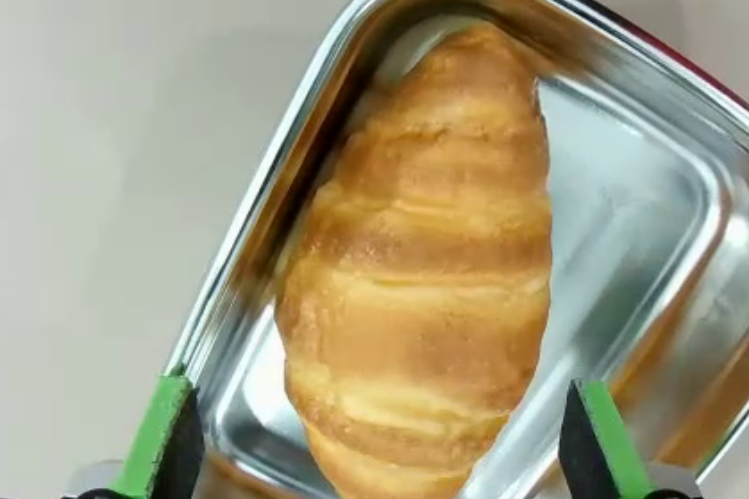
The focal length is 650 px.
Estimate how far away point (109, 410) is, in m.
0.21
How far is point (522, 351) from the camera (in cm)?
14.7
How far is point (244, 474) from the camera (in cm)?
20.4
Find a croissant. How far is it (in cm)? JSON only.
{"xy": [422, 267], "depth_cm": 14.0}
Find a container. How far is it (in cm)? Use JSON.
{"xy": [737, 249], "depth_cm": 16.0}
